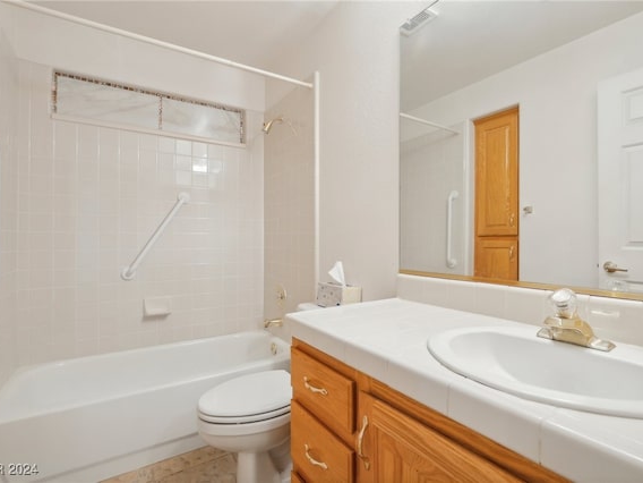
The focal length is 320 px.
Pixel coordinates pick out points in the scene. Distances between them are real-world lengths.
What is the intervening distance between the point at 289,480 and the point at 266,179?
1.90 metres

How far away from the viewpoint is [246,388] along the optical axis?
1475mm

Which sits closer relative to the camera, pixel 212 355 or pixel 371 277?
pixel 371 277

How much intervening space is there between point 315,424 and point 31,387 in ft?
5.62

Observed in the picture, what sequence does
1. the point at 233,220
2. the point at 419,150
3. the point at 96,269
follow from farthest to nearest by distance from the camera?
the point at 233,220 > the point at 96,269 > the point at 419,150

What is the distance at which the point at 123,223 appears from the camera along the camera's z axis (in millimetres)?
2095

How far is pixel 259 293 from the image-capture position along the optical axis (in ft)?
8.39

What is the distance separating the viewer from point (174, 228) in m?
2.24

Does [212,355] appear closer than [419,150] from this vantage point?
No

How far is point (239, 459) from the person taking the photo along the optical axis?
53.6 inches

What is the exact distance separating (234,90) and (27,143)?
127 centimetres

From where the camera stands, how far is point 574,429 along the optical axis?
0.37 m

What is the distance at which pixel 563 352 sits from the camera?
675 millimetres

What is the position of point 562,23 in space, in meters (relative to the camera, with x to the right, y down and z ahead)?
(0.64, -0.58, 0.82)

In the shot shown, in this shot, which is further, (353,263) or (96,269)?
(96,269)

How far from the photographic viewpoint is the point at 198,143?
2.31 m

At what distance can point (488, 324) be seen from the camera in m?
0.86

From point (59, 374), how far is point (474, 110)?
7.88 feet

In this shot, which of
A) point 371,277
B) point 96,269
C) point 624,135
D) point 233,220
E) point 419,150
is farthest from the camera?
point 233,220

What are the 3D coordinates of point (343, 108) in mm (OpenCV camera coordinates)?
(116, -681, 1644)

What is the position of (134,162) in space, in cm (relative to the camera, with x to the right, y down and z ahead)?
(-119, -50, 212)

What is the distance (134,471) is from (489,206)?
6.37ft

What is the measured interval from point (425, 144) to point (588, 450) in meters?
1.07
